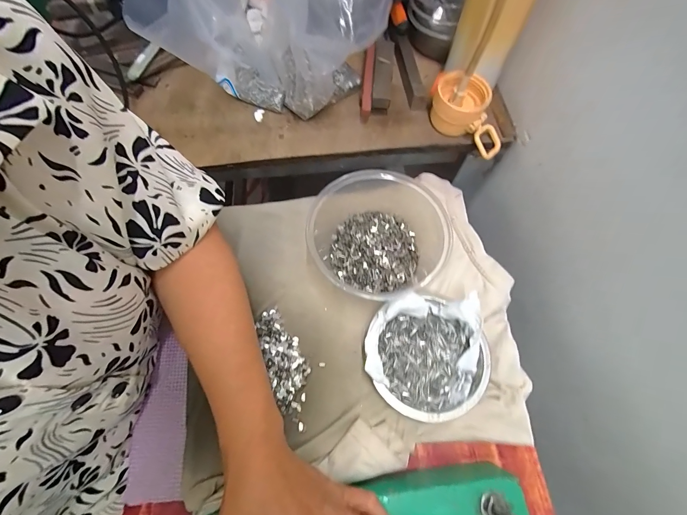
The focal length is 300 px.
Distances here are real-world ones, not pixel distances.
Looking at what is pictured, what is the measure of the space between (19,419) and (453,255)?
1.294ft

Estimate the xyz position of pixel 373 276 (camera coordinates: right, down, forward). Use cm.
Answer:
(3.4, 2.1, 34.3)

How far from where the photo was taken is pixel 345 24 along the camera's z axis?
35.2 cm

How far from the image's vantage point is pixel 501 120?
1.378ft

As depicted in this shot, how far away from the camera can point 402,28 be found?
0.44 metres

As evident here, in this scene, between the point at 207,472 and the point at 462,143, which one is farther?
the point at 462,143

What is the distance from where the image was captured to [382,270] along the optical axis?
1.114 ft

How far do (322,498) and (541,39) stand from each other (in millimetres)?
628

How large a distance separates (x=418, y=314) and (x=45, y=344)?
28.4cm

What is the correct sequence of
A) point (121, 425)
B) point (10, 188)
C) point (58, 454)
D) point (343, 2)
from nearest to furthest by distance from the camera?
point (10, 188) < point (58, 454) < point (121, 425) < point (343, 2)

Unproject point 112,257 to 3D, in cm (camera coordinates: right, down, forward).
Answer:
(-16.1, 0.0, 21.1)

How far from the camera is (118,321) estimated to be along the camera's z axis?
0.21 meters

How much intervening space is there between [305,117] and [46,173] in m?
0.30

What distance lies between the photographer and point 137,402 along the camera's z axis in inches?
10.80

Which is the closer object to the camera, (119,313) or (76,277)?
(76,277)

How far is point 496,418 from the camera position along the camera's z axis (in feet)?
0.98

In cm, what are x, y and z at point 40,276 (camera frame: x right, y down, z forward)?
(-16.1, 1.0, 16.2)

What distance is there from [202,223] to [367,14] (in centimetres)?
32.6

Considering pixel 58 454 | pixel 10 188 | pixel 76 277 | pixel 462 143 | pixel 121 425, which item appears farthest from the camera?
pixel 462 143

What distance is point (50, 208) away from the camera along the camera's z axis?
6.60 inches

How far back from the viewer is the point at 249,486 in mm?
196

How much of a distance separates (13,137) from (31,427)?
16.9 cm

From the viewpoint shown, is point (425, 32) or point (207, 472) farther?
point (425, 32)
